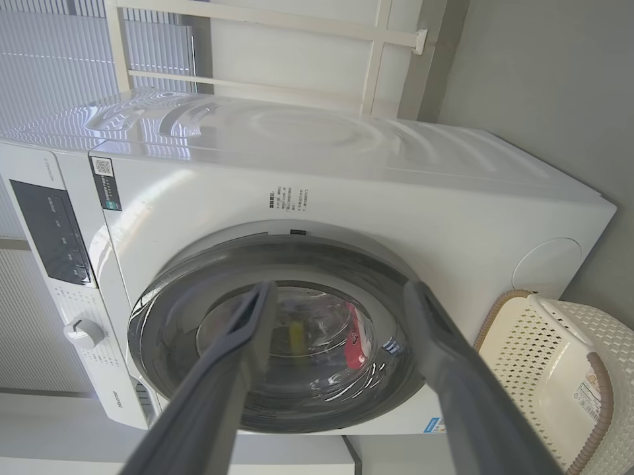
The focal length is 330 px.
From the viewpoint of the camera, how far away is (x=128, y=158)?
357 mm

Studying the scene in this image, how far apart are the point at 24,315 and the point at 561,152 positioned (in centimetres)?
212.9

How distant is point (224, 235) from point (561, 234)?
1.449 ft

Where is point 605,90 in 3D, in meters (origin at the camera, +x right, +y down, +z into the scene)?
(0.434, -0.222, 0.453)

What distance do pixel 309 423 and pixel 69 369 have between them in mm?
1765

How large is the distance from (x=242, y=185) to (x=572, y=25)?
0.629 metres

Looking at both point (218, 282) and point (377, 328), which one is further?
point (377, 328)

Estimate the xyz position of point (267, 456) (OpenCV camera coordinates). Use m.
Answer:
(-0.250, 1.106, 1.622)

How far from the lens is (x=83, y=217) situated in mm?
400

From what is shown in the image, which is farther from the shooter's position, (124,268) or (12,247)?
(12,247)

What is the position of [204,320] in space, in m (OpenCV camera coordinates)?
(-0.160, 0.119, 0.467)

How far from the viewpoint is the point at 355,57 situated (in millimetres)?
1014

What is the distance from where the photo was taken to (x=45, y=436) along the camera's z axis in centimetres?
156.4

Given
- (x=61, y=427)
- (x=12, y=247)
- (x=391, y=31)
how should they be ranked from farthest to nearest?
1. (x=61, y=427)
2. (x=12, y=247)
3. (x=391, y=31)

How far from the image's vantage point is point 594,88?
0.473 meters

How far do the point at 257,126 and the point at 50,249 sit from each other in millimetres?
331

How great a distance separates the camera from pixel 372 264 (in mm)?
375

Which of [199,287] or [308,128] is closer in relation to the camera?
[199,287]

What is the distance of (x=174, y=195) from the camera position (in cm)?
37.7

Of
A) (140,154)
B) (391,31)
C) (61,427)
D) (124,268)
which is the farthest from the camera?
(61,427)

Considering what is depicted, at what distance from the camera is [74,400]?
1.790m

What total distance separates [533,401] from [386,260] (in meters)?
0.398

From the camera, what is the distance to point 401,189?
1.243ft
